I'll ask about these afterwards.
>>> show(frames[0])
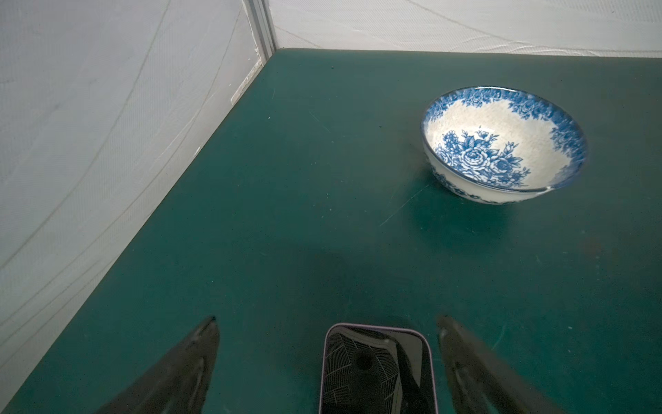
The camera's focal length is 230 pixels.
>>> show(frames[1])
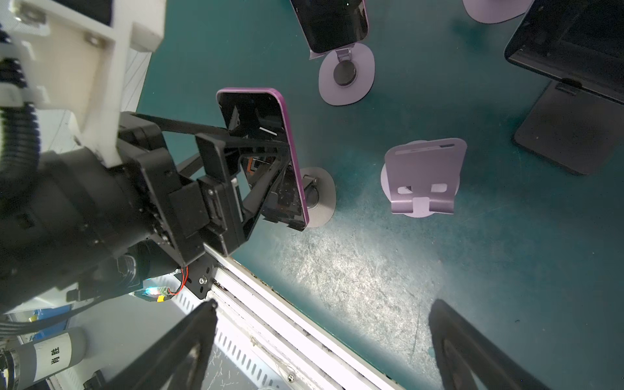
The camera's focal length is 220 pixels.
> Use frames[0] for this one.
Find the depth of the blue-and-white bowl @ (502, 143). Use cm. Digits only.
23.1
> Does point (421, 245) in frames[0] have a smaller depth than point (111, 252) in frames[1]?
No.
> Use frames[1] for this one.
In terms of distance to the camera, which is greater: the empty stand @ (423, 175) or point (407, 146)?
empty stand @ (423, 175)
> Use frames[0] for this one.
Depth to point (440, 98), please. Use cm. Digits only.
22.2
